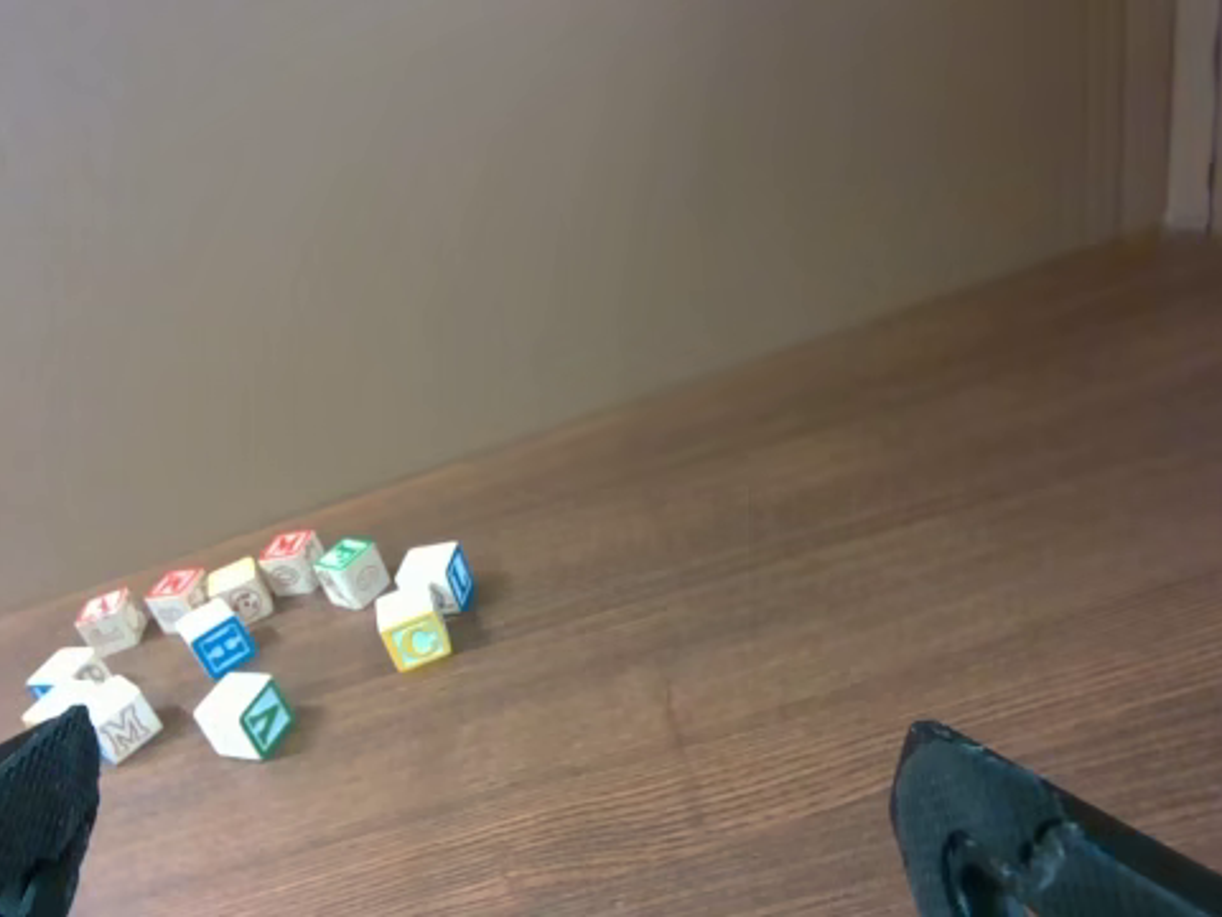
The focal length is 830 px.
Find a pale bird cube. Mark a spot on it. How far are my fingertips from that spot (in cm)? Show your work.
Where the fingertips would meet: at (494, 759), depth ≈ 9.5 cm
Pale bird cube: at (174, 597), depth ≈ 53.0 cm
Ahead = object depth - fingertip depth = 53.0 - 9.5 = 43.5 cm
Right of the fingertips ≈ -20.7 cm
Down from the fingertips ≈ 5.6 cm
Distance = √(ahead² + right² + down²) = √(43.5² + (-20.7)² + 5.6²) = 48.5 cm
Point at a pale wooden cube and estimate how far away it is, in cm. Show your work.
Pixel: (240, 714)
Opposite edges: (222, 682), (271, 756)
Size in pixels = √((271 - 222)² + (756 - 682)²) = 89 px
Real size ≈ 4.4 cm
Distance = focal length · real size / size in pixels = 830 · 4.4 / 89 = 41.0 cm
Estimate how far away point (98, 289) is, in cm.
56.8
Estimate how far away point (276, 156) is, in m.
0.54
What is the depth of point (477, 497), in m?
0.57
